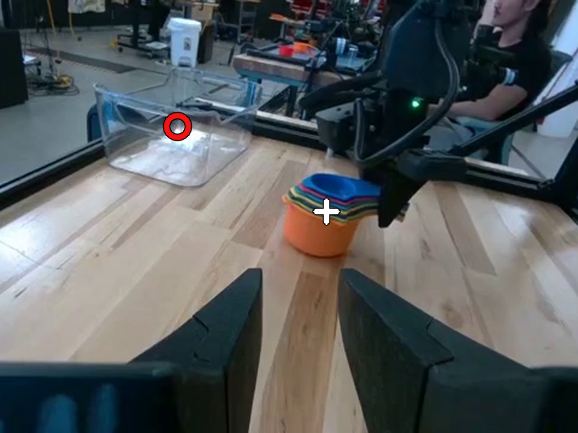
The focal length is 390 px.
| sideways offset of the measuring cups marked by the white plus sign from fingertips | right by 5cm |
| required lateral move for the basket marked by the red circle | left |
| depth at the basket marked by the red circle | 49cm |
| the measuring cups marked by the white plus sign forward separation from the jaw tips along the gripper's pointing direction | 27cm |
